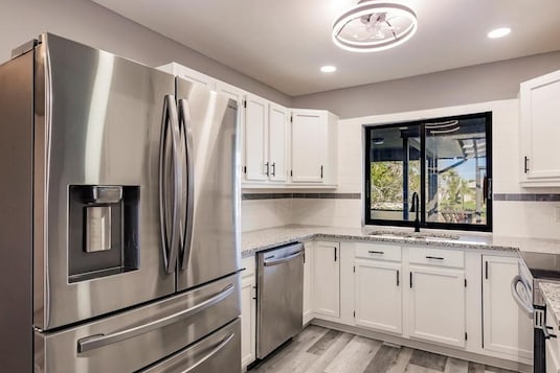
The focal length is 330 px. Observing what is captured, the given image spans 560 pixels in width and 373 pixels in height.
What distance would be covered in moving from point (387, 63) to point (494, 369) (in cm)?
274

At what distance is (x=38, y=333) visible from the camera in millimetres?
1091

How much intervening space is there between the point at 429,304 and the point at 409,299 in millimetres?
161

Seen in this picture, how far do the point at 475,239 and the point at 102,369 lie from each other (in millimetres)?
2800

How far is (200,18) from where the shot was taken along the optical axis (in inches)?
95.5

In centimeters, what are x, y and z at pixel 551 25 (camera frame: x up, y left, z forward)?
(118, -199, 240)

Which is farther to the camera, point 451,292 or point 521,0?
point 451,292

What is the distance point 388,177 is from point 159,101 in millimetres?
2851

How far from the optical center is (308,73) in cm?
349

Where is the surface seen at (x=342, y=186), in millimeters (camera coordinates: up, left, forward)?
(-2, -729, 3825)

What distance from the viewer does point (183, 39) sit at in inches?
108

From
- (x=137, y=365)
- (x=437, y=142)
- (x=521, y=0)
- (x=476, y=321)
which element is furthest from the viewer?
(x=437, y=142)

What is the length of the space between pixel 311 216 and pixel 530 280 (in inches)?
101

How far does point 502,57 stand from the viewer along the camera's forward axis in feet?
9.77

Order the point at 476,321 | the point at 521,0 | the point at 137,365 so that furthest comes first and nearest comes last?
the point at 476,321
the point at 521,0
the point at 137,365

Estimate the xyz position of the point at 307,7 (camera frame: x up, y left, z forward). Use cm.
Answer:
(119, -18, 225)

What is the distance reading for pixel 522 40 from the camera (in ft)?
8.64

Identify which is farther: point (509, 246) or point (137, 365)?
point (509, 246)

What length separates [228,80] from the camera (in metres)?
3.34

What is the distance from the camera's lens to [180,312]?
57.4 inches

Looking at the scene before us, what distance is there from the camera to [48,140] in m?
1.10

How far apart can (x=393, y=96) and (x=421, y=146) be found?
64 centimetres

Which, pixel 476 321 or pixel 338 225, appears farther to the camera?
pixel 338 225
